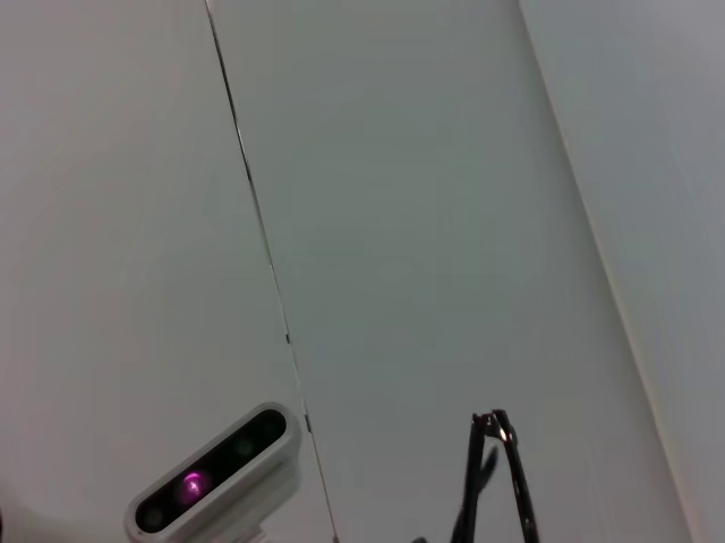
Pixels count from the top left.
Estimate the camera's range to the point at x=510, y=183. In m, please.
0.703 m.
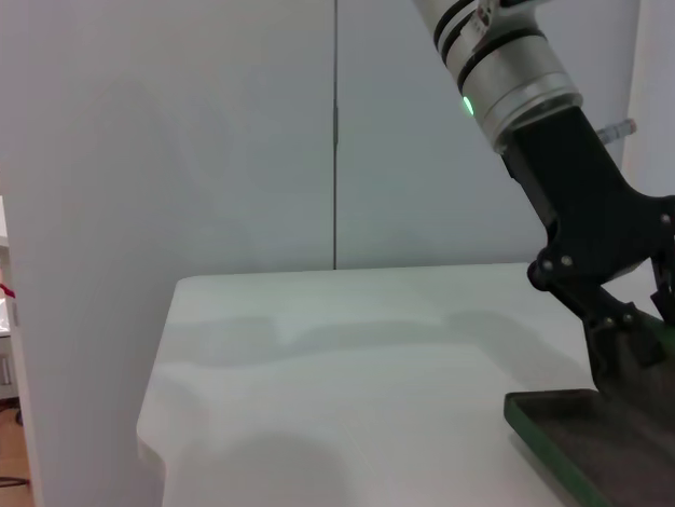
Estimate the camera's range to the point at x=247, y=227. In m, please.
0.808 m.
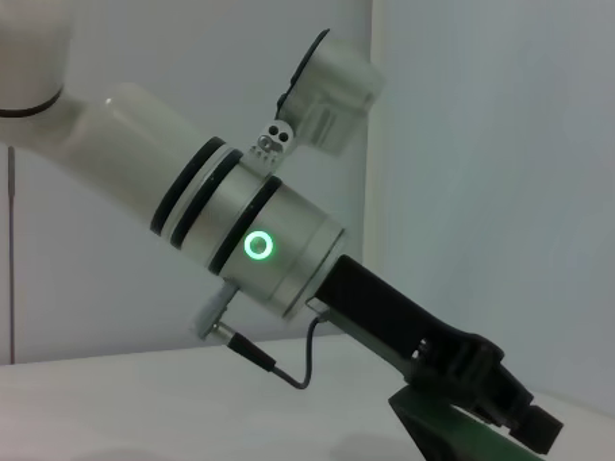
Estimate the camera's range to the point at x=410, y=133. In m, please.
0.863 m.
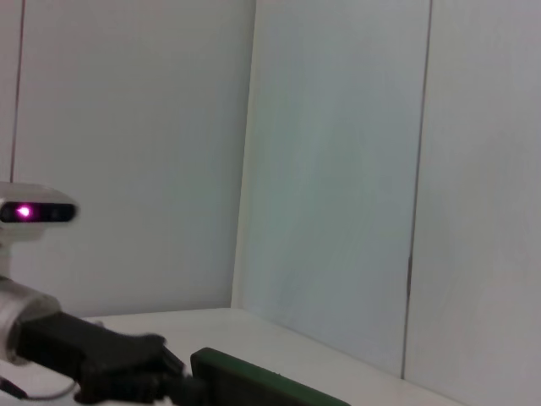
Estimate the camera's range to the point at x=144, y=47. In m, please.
0.823 m.
